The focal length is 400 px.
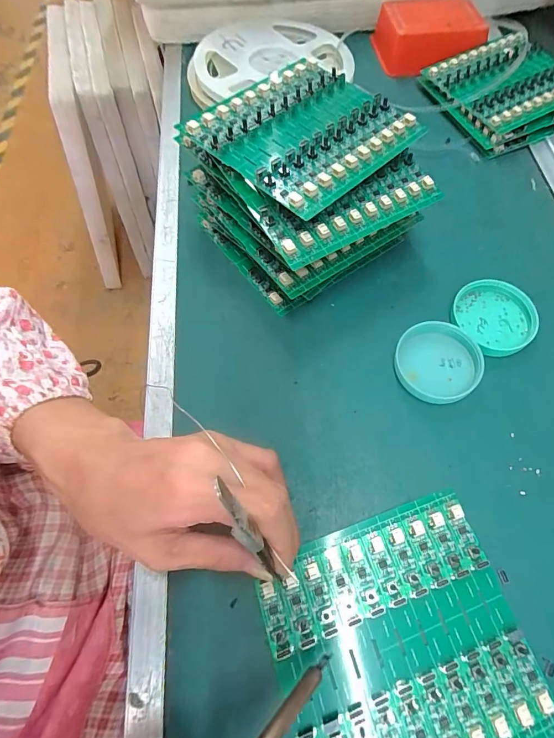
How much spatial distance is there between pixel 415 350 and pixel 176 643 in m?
0.243

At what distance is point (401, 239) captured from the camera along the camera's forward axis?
0.352m

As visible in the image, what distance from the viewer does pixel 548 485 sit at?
9.84 inches

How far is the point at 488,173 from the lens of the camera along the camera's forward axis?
0.387m

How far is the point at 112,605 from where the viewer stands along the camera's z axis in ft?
1.131

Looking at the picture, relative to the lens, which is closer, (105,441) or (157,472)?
(157,472)

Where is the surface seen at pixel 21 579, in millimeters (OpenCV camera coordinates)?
(-178, 152, 321)

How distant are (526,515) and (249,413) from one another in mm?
200

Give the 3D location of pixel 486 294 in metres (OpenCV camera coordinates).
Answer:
(0.182, -0.064, 0.317)

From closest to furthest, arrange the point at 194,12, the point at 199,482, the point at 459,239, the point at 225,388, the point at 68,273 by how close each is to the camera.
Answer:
the point at 199,482 < the point at 225,388 < the point at 459,239 < the point at 194,12 < the point at 68,273

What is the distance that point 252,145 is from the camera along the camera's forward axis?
11.69 inches

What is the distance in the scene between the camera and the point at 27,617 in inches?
12.74

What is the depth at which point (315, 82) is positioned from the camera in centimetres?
32.3

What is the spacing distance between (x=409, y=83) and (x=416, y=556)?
517 mm

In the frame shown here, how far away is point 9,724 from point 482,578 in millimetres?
341

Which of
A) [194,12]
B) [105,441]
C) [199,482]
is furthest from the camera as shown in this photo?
[194,12]

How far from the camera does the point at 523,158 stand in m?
0.392

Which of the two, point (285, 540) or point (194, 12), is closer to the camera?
point (285, 540)

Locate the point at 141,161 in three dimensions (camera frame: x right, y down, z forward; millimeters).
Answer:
(-294, -479, 980)

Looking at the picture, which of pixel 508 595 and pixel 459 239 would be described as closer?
pixel 508 595

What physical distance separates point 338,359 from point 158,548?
0.562 ft

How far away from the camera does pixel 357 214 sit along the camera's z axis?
28.4cm

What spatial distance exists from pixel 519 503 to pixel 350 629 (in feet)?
0.443
